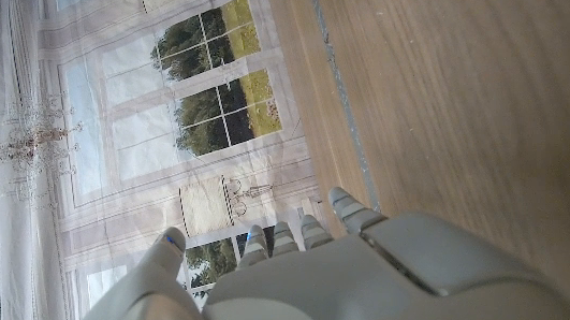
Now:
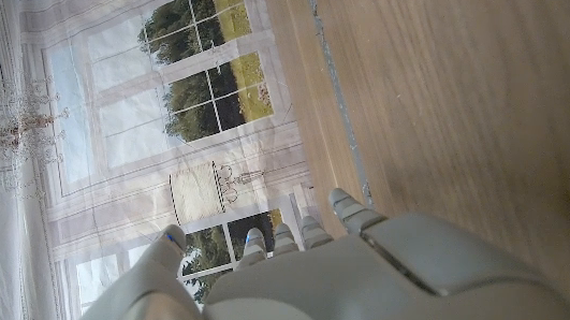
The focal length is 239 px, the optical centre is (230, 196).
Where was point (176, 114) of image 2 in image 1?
[186, 128]
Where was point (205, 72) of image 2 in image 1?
[215, 88]
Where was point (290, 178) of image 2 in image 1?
[298, 192]
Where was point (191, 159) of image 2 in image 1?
[201, 172]
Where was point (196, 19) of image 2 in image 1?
[207, 38]
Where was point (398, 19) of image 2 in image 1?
[411, 61]
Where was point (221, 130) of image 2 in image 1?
[231, 144]
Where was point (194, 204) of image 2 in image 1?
[204, 217]
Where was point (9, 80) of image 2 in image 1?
[26, 94]
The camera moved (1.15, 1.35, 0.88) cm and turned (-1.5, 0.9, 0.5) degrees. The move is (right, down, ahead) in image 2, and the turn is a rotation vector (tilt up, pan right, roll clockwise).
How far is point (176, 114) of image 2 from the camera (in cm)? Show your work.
Match in image 1: (186, 128)
Lens distortion: small, but non-square pixels can throw off triangulation
Depth ~ 57.2 cm
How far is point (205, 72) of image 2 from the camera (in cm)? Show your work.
Match in image 1: (215, 88)
Lens distortion: small, but non-square pixels can throw off triangulation
Depth ~ 57.1 cm
